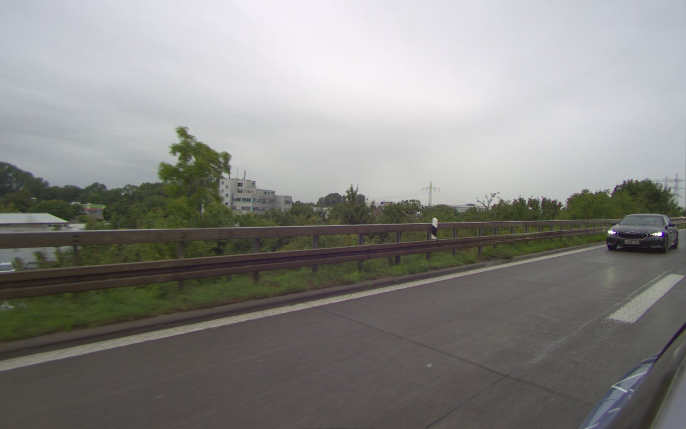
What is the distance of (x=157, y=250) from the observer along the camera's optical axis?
27.1 feet

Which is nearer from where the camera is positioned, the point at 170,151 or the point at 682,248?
the point at 170,151

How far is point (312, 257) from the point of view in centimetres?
680

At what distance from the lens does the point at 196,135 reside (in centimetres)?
943

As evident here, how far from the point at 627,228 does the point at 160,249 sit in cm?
1712

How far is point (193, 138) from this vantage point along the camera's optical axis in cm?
945

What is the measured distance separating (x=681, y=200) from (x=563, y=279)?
84.1 m

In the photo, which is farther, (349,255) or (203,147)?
(203,147)

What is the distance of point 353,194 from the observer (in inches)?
757

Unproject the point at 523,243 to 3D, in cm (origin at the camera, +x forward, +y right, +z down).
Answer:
(1365, 712, 123)

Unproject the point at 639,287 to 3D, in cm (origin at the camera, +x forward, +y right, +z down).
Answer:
(713, 604, 148)

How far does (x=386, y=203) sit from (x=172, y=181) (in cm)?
3497

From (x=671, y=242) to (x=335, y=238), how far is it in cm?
1344

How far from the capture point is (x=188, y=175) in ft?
30.8

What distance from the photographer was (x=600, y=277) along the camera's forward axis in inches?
320

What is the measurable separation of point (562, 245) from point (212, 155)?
45.7 ft

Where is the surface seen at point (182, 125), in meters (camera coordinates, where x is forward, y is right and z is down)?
(9.20, -4.05, -2.12)

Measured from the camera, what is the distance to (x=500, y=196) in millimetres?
27225

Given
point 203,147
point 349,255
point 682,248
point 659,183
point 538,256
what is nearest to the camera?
point 349,255

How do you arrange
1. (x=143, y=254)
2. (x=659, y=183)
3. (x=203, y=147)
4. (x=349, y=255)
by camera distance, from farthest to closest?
1. (x=659, y=183)
2. (x=203, y=147)
3. (x=143, y=254)
4. (x=349, y=255)

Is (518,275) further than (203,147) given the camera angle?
No

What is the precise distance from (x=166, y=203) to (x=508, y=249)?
1025 centimetres

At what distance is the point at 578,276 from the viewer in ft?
26.7
